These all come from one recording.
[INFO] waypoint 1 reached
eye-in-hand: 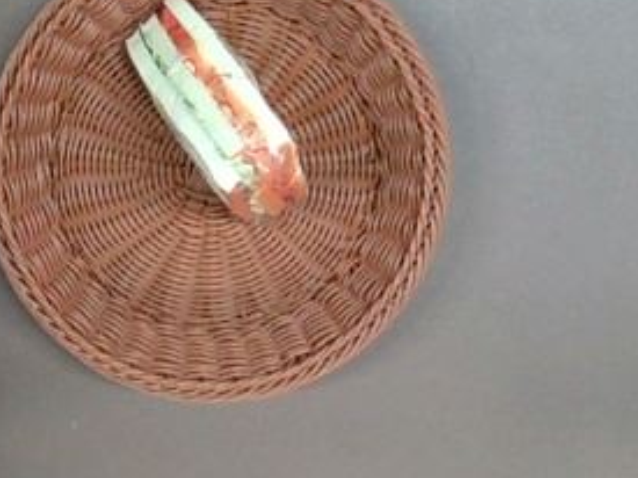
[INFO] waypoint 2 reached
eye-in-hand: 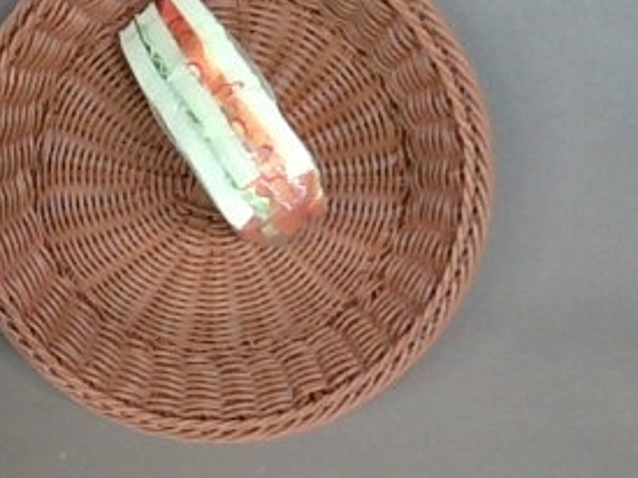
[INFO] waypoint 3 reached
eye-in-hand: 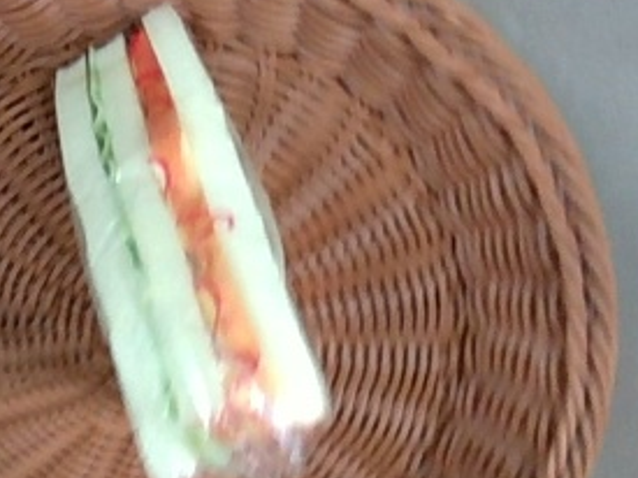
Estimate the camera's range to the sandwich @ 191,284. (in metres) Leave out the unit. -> 0.233
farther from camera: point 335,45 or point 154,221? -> point 335,45
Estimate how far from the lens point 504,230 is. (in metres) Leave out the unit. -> 0.310
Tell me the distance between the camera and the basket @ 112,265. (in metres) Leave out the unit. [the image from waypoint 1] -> 0.610
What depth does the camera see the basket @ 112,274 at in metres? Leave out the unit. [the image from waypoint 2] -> 0.539
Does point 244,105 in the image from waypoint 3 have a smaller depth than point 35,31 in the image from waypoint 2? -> yep
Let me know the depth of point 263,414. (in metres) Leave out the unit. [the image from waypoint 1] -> 0.657
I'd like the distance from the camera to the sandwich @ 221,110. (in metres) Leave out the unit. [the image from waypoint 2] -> 0.440
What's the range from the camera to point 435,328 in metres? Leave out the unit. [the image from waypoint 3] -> 0.339
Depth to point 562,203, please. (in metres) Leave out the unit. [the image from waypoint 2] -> 0.575
